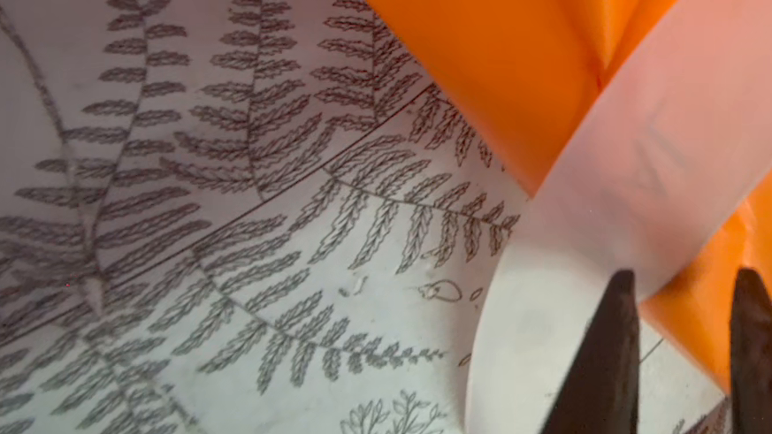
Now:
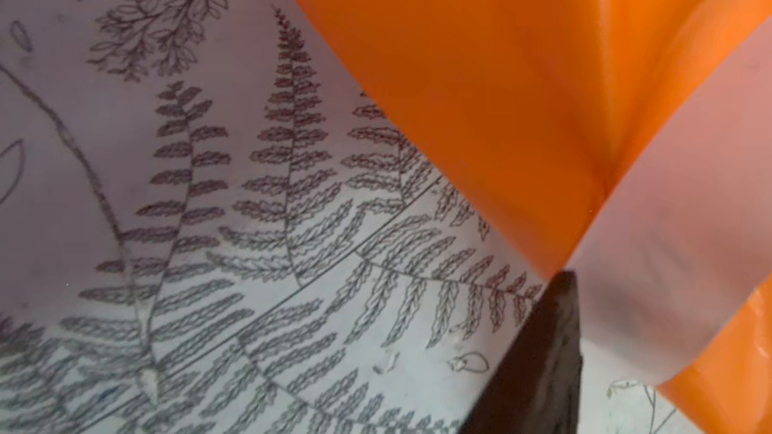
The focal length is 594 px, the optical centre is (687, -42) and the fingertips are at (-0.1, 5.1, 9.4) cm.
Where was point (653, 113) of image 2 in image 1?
[651, 8]
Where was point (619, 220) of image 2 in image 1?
[613, 115]
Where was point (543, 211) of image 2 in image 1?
[532, 106]
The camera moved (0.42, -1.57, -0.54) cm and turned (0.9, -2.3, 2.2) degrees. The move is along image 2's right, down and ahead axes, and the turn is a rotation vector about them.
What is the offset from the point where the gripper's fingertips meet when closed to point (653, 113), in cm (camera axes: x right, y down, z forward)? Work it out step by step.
Same point in image 1: (651, 8)
Lens distortion: small
With the camera's turn undone = (651, 8) rotated by (-0.9, 2.3, -2.2) degrees = (677, 18)
Disparity in y = 18 − 113 = -95 px
Pixels from centre = 18 − (-42) = 60 px
Depth = (focal length × move down − pixels from centre × move ahead) ÷ disparity = (594 × (-1.57) − 60 × (-0.54)) ÷ (-95) = (-932.58 − (-32.4)) ÷ (-95) = -900.18 ÷ (-95) = 9.5 cm
Right of the camera ≈ -0.5 cm
Down from the camera ≈ 2.3 cm
Offset = (right, down, depth) − fingertips = (-0.5, 2.3, 9.5) − (-0.1, 5.1, 9.4) = (-0.4, -2.8, 0.1) cm
Between the fingers? no
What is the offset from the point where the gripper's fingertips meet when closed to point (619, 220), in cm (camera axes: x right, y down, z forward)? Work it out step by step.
Same point in image 1: (613, 115)
Lens distortion: small, but non-square pixels can throw off triangulation
Estimated depth ≈ 9.4 cm
Right of the camera ≈ -1.1 cm
Down from the camera ≈ 3.8 cm
Offset = (right, down, depth) − fingertips = (-1.1, 3.8, 9.4) − (-0.1, 5.1, 9.4) = (-1.0, -1.3, 0.0) cm
Between the fingers? maybe
